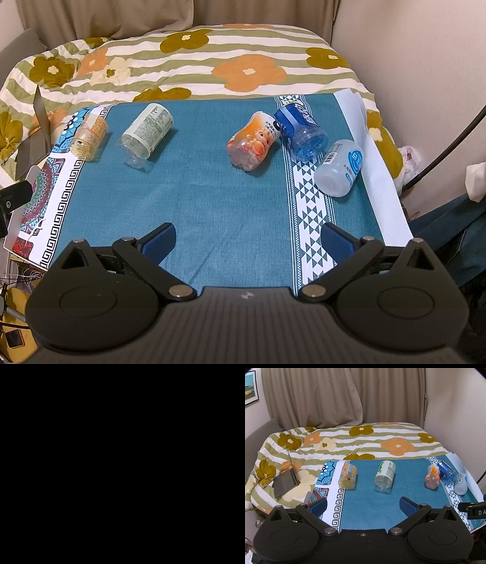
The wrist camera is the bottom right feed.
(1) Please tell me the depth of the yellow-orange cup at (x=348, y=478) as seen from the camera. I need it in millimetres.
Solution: 375 mm
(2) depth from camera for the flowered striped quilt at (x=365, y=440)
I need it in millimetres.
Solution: 1017 mm
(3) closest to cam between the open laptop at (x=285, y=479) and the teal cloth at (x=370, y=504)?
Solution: the teal cloth
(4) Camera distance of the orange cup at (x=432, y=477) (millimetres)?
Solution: 349 mm
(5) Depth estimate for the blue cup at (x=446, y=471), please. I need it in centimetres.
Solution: 36.3 cm
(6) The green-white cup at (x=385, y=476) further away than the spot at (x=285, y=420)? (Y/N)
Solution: N
